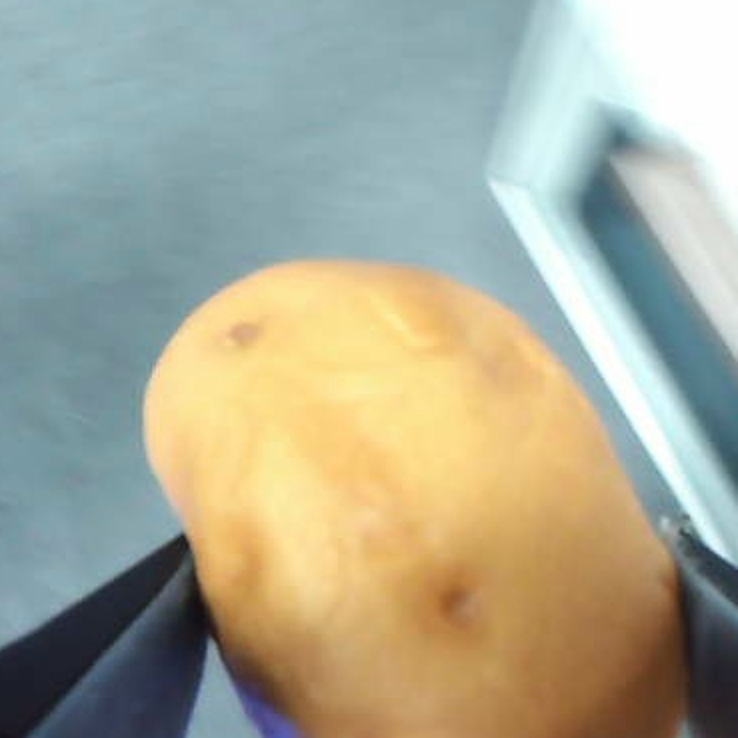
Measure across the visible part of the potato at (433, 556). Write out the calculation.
Physical size ≈ 5.2 cm
Endpoints: (226, 663), (617, 461)
Size in the image = sqrt((617 - 226)^2 + (663 - 461)^2) = 440 px
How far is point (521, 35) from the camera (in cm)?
52.8
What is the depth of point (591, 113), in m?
0.378
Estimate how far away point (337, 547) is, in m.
0.090
